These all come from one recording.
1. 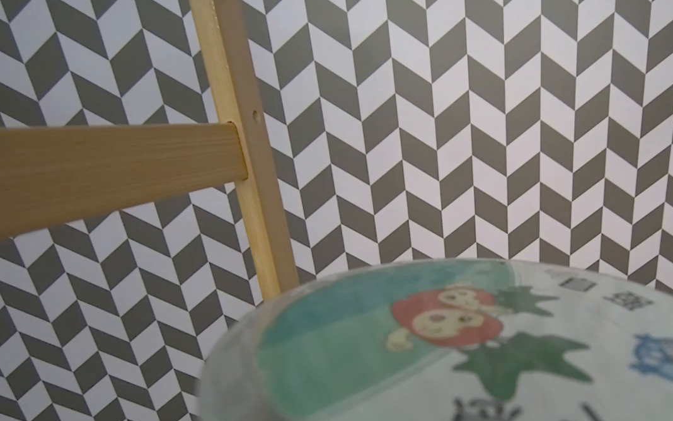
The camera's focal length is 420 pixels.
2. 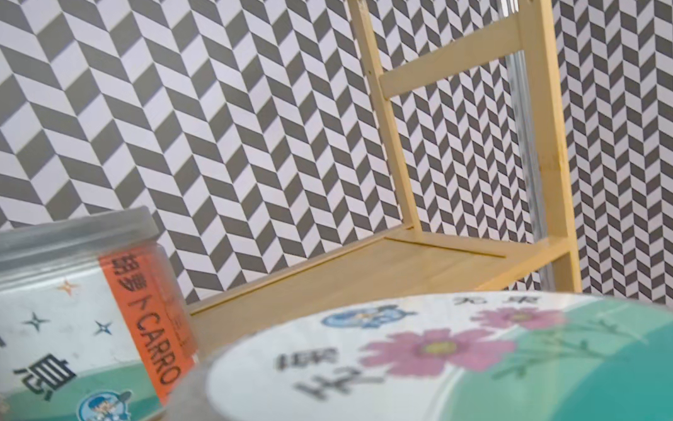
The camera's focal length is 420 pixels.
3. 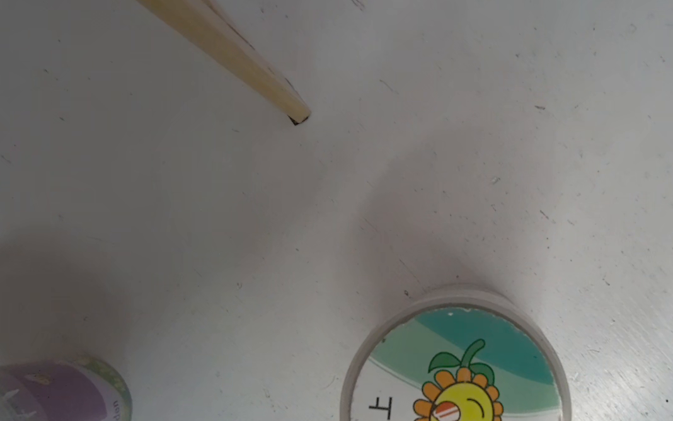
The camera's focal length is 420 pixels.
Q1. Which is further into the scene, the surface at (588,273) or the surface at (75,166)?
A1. the surface at (75,166)

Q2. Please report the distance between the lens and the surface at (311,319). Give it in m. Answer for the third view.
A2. 0.240 metres

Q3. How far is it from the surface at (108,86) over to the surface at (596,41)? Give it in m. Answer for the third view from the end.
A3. 0.338 metres

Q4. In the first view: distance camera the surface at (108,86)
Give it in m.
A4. 0.357 metres

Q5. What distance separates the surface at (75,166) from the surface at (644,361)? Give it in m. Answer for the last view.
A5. 0.320 metres

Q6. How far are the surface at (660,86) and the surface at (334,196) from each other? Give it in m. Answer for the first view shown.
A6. 0.263 metres

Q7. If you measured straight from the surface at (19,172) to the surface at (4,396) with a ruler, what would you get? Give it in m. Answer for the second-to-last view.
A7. 0.337 metres

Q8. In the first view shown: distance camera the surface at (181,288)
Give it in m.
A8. 0.374 metres

